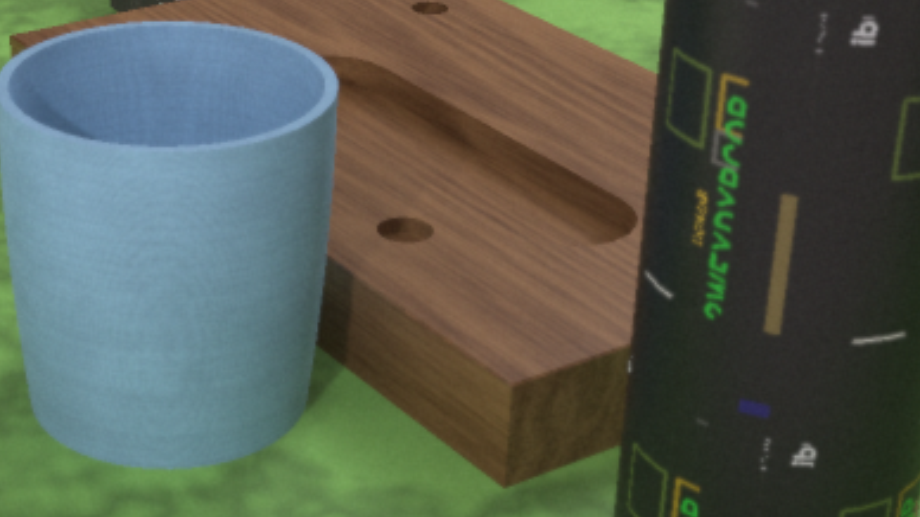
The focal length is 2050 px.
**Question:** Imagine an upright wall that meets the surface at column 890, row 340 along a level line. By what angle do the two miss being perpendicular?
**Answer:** Roughly 90 deg.

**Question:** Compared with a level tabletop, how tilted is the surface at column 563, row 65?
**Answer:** Roughly 0 deg.

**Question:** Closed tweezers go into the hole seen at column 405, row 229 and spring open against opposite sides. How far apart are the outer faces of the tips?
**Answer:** Roughly 13mm.

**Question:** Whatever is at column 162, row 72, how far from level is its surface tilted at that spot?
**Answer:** Roughly 89 deg.

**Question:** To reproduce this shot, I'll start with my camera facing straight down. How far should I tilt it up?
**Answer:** Roughly 63 deg.

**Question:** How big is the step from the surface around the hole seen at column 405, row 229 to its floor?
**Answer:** Roughly 4mm.

